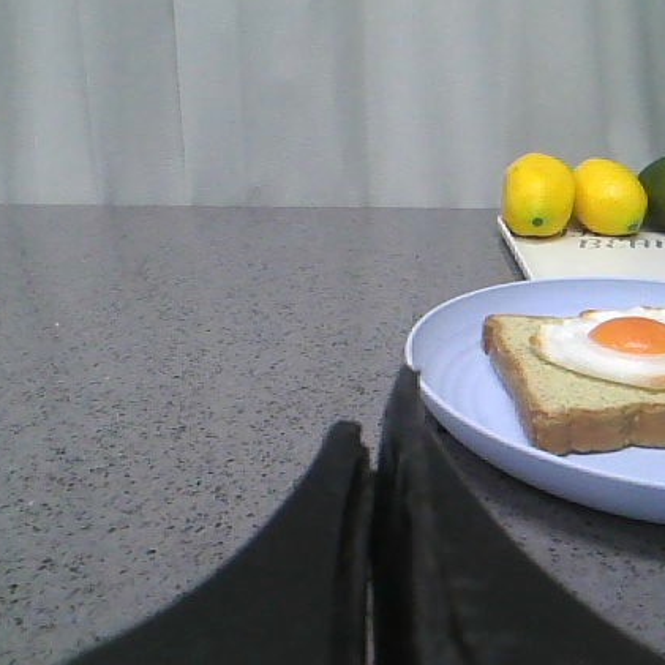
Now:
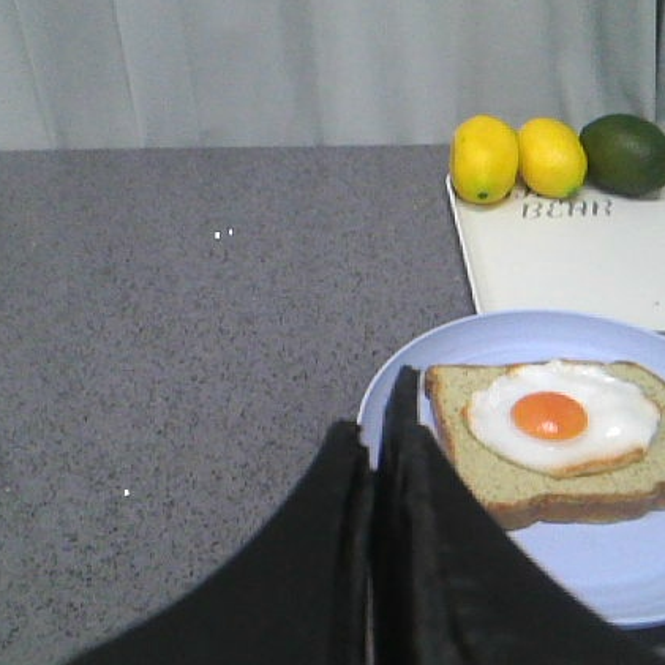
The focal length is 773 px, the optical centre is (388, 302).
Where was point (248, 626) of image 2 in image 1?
on the gripper
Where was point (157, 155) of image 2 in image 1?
[202, 210]
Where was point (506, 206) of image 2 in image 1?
[562, 240]
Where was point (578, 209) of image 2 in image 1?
[641, 243]
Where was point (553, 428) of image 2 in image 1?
[644, 345]
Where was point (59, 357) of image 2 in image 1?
[75, 325]
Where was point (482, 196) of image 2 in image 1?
[537, 223]
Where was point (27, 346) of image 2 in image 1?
[43, 317]
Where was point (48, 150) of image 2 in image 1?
[95, 206]
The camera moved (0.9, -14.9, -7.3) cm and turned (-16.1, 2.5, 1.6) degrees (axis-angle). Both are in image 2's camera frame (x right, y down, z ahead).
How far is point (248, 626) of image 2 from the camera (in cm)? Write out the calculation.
In image 1: it moves with the camera, so can't triangulate
Depth: about 6.5 cm
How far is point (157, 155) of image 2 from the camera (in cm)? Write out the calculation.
In image 1: (202, 210)
Lens distortion: small
Without the rotation = (202, 210) rotated by (16.1, -2.5, -1.6) degrees = (144, -21)
Disparity in y = -21 - 155 = -176 px
Pixels from centre = -21 - 302 = -323 px
Depth = (focal length * move down - pixels from centre * move ahead) / disparity = (773 * (-14.9) - (-323) * (-7.3)) / (-176) = (-11517.7 - 2357.9) / (-176) = -13875.6 / (-176) = 78.8 cm
